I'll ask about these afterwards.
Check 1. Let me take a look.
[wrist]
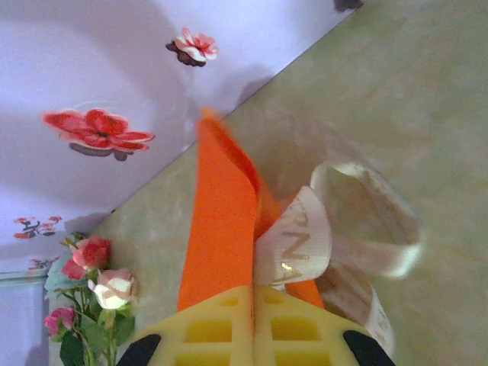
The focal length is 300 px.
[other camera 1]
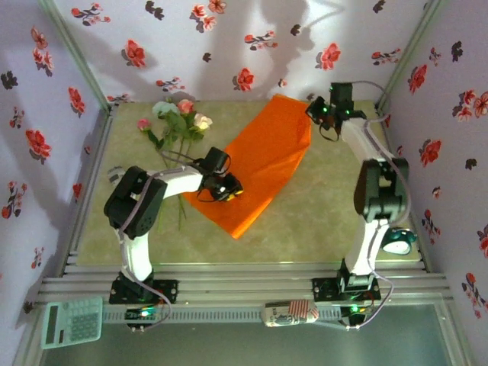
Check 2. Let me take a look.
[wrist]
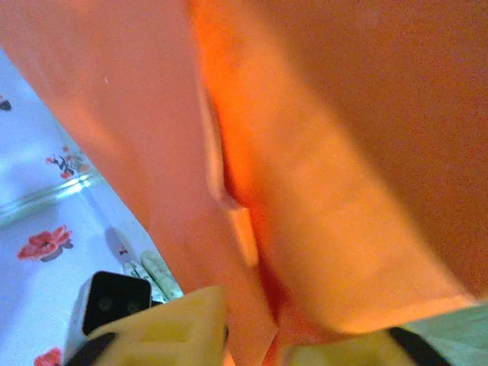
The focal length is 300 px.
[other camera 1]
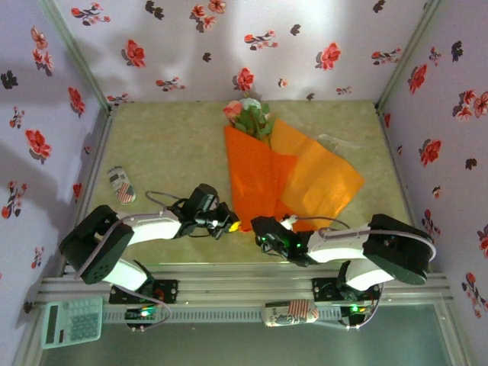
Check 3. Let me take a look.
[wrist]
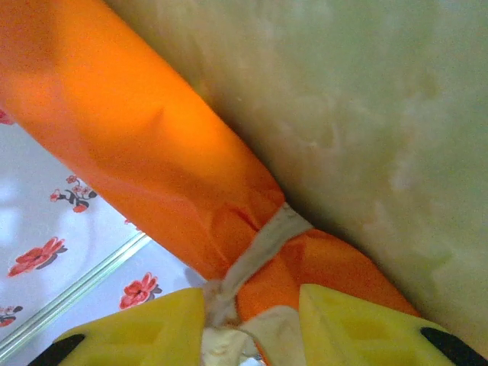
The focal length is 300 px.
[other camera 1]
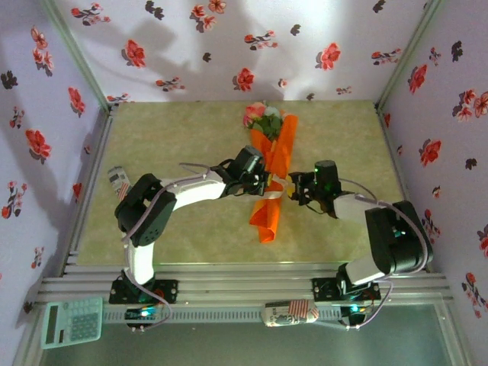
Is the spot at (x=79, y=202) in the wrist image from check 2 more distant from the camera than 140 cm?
nope
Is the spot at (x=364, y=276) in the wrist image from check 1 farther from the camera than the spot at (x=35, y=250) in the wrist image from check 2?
nope
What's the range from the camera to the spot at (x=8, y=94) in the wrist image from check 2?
around 55.2 cm
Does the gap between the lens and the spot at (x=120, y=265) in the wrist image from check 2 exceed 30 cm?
yep
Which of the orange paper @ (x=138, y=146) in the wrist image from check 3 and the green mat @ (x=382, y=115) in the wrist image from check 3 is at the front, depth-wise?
the green mat
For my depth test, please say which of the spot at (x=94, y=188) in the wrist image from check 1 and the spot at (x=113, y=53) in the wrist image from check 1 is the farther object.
the spot at (x=94, y=188) in the wrist image from check 1
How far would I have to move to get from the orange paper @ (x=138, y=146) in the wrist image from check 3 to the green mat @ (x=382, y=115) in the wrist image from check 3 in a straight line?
around 8.9 cm
